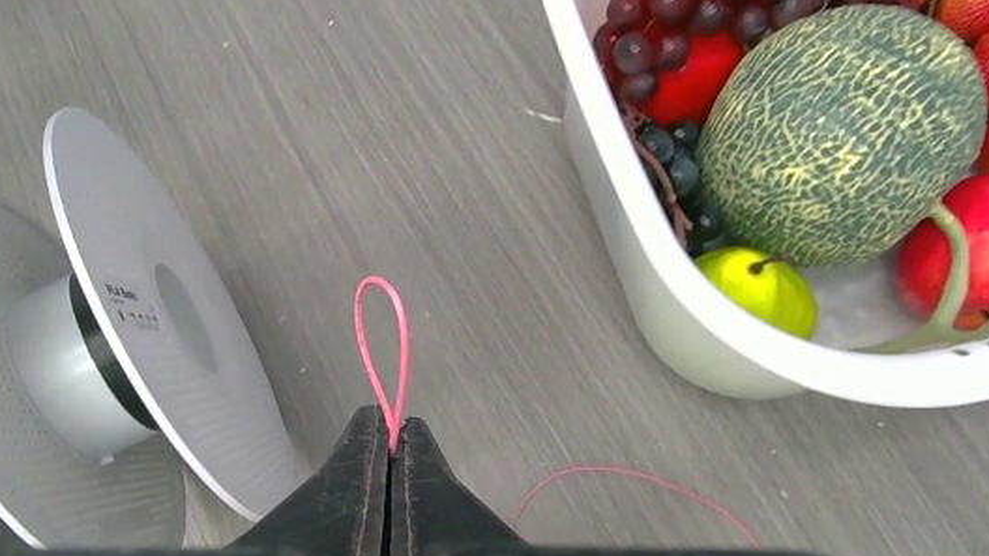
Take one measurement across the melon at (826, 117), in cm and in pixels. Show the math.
True size ≈ 10.6 cm
Edges: (756, 47), (926, 217)
Apparent size = sqrt((926 - 756)^2 + (217 - 47)^2) = 240 px
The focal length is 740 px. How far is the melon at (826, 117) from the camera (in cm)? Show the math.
Distance = focal length * true size / apparent size = 740 * 10.6 / 240 = 32.7 cm
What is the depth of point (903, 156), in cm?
30.1
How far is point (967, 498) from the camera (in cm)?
36.5
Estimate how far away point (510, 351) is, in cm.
41.4
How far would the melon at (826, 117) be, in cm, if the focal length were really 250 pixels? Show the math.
Distance = focal length * true size / apparent size = 250 * 10.6 / 240 = 11.0 cm
